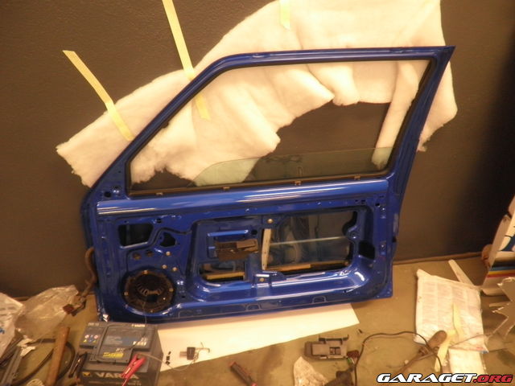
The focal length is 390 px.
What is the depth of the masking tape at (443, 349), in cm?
150.4
